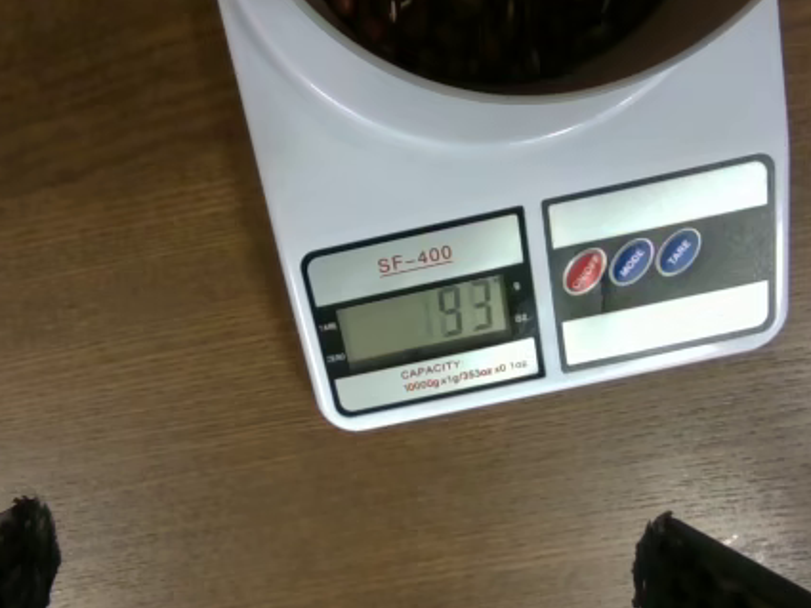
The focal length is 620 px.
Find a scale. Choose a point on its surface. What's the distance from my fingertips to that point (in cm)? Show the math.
Where the fingertips would meet: pixel (352, 546), depth ~ 9.5 cm
Scale: pixel (533, 241), depth ~ 18.6 cm
Ahead = object depth - fingertip depth = 18.6 - 9.5 = 9.1 cm
Right of the fingertips ~ 5.3 cm
Down from the fingertips ~ -6.0 cm
Total distance = sqrt(ahead**2 + right**2 + down**2) = sqrt(9.1**2 + 5.3**2 + (-6.0)**2) = 12.1 cm
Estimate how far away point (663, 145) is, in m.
0.18
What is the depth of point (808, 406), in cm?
21.5
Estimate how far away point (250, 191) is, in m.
0.21
